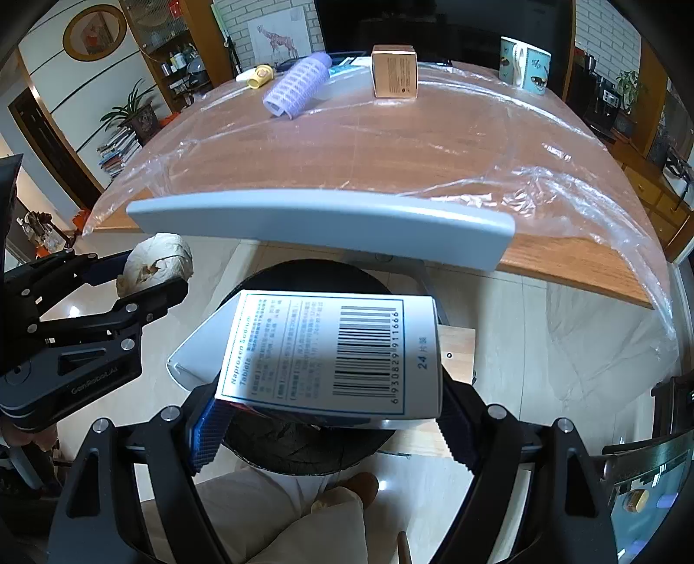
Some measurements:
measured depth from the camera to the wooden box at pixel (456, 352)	44.8cm
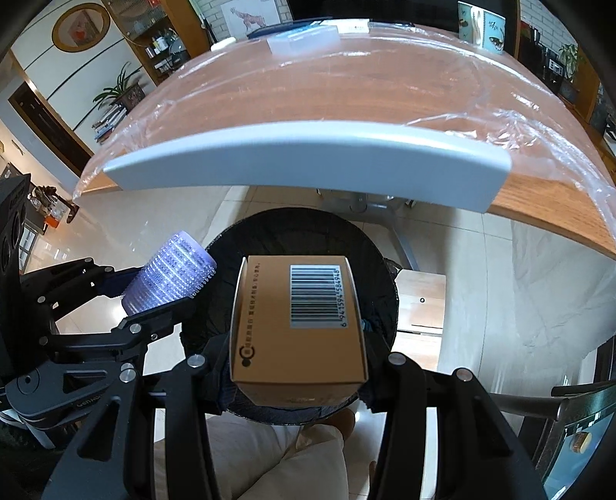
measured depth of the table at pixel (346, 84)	13.8cm
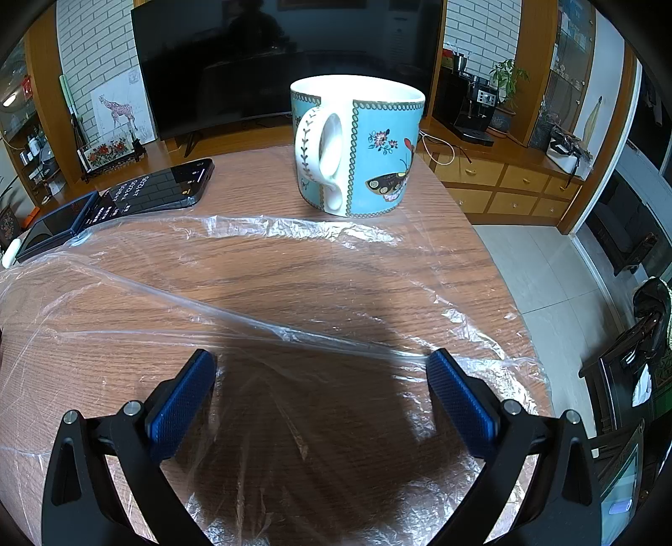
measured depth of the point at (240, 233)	15.9cm
